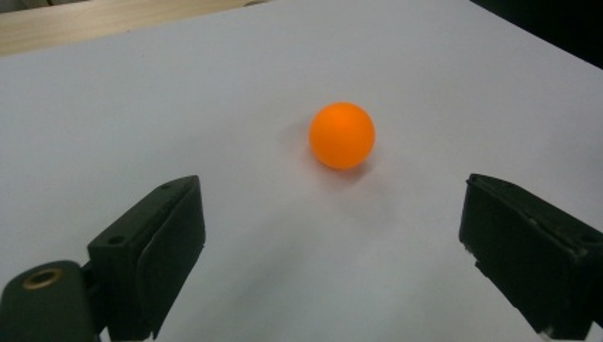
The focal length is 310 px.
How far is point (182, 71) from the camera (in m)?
0.228
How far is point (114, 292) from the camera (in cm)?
6.3
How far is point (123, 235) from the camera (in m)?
0.064
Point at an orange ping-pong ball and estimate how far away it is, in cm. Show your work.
Location: (342, 127)
Endpoints: (309, 136), (374, 136)
Size in the image = 374 - 309 = 65 px
Real size: about 3.8 cm
Depth = focal length * real size / size in the image = 310 * 3.8 / 65 = 18.1 cm
